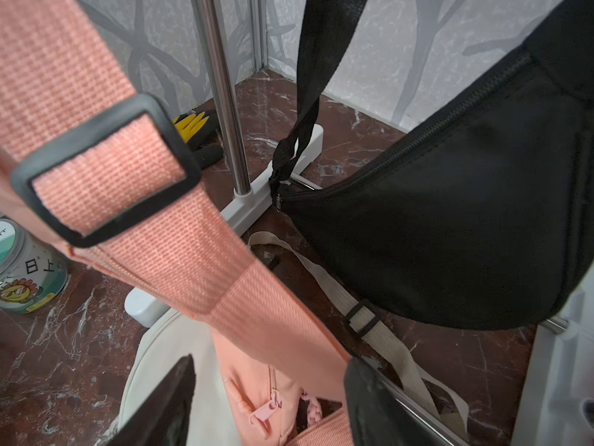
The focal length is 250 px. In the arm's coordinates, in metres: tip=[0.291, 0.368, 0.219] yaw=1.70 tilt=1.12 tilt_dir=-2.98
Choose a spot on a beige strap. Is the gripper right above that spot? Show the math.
Beige strap: pixel (381, 338)
Going straight down, the gripper lands at: (280, 402)
Gap right in the picture ≈ 0.116 m
Gap up in the picture ≈ 0.063 m
Picture right, in the arm's axes = (cos(yaw), sin(yaw)) = (cos(1.70), sin(1.70)) = (-0.129, 0.992)
Picture up, in the arm's axes = (-sin(yaw), cos(yaw)) = (-0.992, -0.129)
Move = gap right × picture right + gap up × picture up = 0.116 × (-0.129, 0.992) + 0.063 × (-0.992, -0.129) = (-0.077, 0.107) m
Goal = tip + move = (0.291, 0.368) + (-0.077, 0.107) = (0.214, 0.475) m
Distance to move = √((-0.077)² + 0.107²) = 0.132 m
Lined up (within 0.02 m)? 0.132 ≥ 0.02, so no
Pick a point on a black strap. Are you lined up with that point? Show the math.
Black strap: pixel (331, 17)
Going straight down, the gripper lands at: (280, 402)
Gap right in the picture ≈ 0.041 m
Gap up in the picture ≈ 0.174 m
Picture right, in the arm's axes = (cos(yaw), sin(yaw)) = (cos(1.70), sin(1.70)) = (-0.129, 0.992)
Picture up, in the arm's axes = (-sin(yaw), cos(yaw)) = (-0.992, -0.129)
Move = gap right × picture right + gap up × picture up = 0.041 × (-0.129, 0.992) + 0.174 × (-0.992, -0.129) = (-0.178, 0.018) m
Goal = tip + move = (0.291, 0.368) + (-0.178, 0.018) = (0.113, 0.386) m
Distance to move = √((-0.178)² + 0.018²) = 0.179 m
Lined up (within 0.02 m)? 0.179 ≥ 0.02, so no
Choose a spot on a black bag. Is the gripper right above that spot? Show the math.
Black bag: pixel (465, 229)
Going straight down, the gripper lands at: (280, 402)
Gap right in the picture ≈ 0.124 m
Gap up in the picture ≈ 0.080 m
Picture right, in the arm's axes = (cos(yaw), sin(yaw)) = (cos(1.70), sin(1.70)) = (-0.129, 0.992)
Picture up, in the arm's axes = (-sin(yaw), cos(yaw)) = (-0.992, -0.129)
Move = gap right × picture right + gap up × picture up = 0.124 × (-0.129, 0.992) + 0.080 × (-0.992, -0.129) = (-0.095, 0.113) m
Goal = tip + move = (0.291, 0.368) + (-0.095, 0.113) = (0.196, 0.481) m
Distance to move = √((-0.095)² + 0.113²) = 0.148 m
Lined up (within 0.02 m)? 0.148 ≥ 0.02, so no
